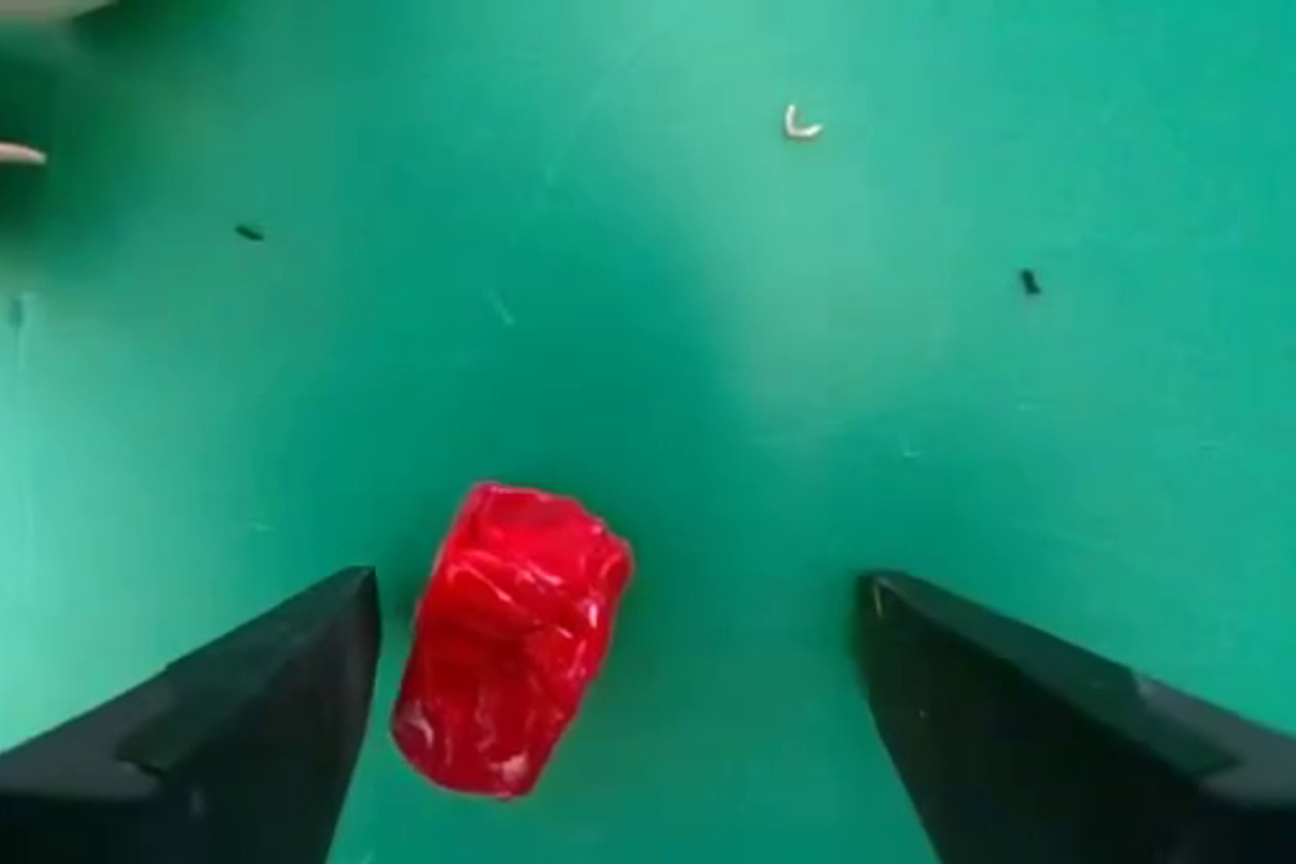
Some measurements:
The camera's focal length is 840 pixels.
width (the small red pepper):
2.1 centimeters
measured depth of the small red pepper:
9.1 centimeters
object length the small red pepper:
3.6 centimeters
